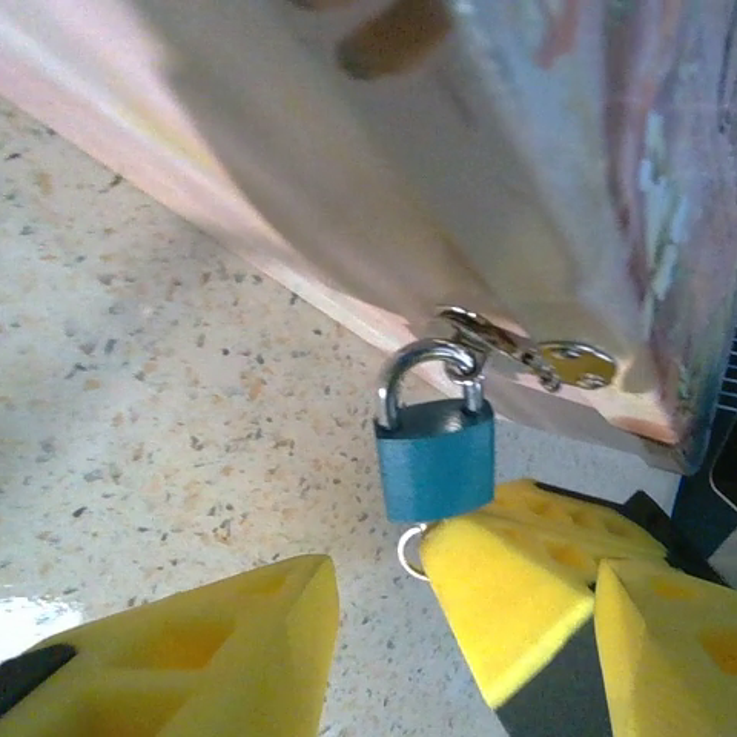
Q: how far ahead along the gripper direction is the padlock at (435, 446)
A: Something like 3.0 cm.
